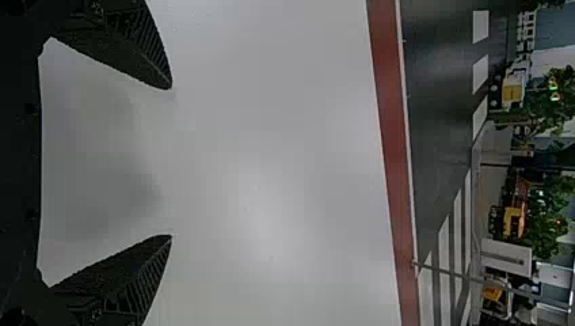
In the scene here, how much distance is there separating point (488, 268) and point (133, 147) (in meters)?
8.198

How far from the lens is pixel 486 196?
688.0 cm

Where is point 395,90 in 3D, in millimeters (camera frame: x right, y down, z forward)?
(972, -645, 2644)

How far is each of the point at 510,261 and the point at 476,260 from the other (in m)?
0.618

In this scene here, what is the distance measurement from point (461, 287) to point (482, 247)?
1451mm

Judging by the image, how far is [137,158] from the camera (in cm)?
18.9

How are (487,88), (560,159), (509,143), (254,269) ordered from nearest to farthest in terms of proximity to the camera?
(254,269) < (560,159) < (487,88) < (509,143)

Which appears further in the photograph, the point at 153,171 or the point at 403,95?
the point at 403,95

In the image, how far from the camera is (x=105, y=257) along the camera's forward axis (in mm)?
175

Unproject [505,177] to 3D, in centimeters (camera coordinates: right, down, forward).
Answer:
(680.9, 48.3, 910.5)

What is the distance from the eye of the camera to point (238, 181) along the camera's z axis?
25.4 centimetres

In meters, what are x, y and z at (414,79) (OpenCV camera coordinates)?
(1.286, -0.836, 2.970)

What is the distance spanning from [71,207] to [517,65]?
424.94 inches

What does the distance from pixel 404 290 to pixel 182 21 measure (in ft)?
11.827

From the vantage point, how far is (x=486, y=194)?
6869mm

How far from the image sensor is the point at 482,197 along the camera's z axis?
6424 millimetres

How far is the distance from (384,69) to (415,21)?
92.0cm

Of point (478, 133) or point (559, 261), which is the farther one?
point (559, 261)

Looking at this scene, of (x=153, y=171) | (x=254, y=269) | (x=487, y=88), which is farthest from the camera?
(x=487, y=88)

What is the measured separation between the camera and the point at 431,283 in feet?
12.704

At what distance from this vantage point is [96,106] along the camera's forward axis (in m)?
0.170

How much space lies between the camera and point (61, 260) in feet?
0.526

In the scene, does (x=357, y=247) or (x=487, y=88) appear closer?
(x=357, y=247)
